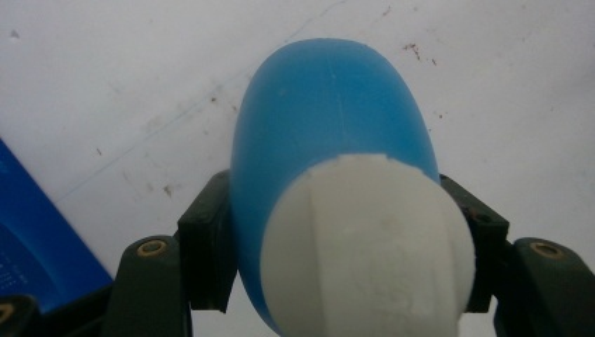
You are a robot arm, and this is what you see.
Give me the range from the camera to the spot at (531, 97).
The spot at (531, 97) sits about 9.3 inches away.
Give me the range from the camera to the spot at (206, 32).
The spot at (206, 32) sits about 8.8 inches away.
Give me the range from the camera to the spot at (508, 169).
The spot at (508, 169) sits about 9.4 inches away.
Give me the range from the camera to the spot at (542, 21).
The spot at (542, 21) sits about 9.2 inches away.
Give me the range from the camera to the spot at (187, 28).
The spot at (187, 28) sits about 8.8 inches away.
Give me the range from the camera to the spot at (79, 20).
The spot at (79, 20) sits about 8.7 inches away.
